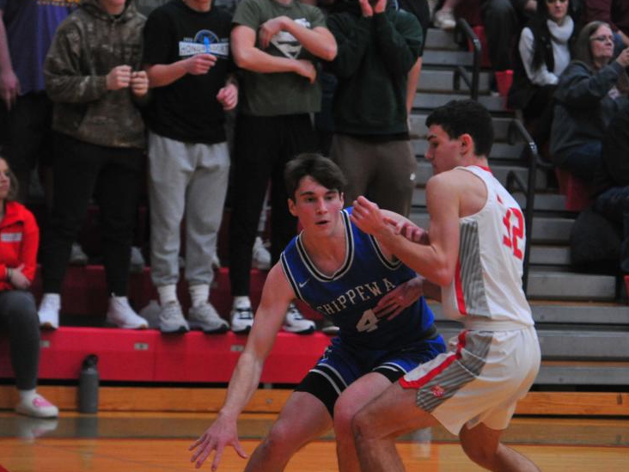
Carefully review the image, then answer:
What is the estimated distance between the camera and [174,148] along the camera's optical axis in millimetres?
15432

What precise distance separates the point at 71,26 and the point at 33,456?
129 inches

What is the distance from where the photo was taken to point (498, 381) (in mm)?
9181

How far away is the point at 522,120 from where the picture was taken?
2000 centimetres

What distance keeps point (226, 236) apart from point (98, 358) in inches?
105

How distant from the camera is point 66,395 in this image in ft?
51.5

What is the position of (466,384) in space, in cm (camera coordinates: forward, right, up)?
(919, 53, -52)

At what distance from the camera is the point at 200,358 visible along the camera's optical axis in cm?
1599

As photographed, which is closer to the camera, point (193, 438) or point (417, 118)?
point (193, 438)

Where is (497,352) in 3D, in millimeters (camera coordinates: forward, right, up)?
(9189, 638, -405)

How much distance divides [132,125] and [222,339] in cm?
147

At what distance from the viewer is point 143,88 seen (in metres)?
15.0

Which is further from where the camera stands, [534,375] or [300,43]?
[300,43]

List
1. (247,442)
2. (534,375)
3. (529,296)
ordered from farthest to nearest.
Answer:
(529,296) > (247,442) > (534,375)

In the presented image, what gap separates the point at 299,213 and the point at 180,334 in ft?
19.0

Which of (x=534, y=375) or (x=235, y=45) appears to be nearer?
(x=534, y=375)

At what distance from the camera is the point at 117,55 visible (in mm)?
15506

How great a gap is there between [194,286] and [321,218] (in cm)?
589

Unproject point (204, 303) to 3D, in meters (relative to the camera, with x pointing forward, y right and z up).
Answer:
(15.85, -0.66, -0.41)

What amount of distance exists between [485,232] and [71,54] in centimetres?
640

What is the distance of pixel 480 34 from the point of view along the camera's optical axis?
21.3 metres

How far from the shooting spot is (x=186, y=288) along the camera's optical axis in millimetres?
17056

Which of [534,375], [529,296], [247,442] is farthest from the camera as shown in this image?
[529,296]
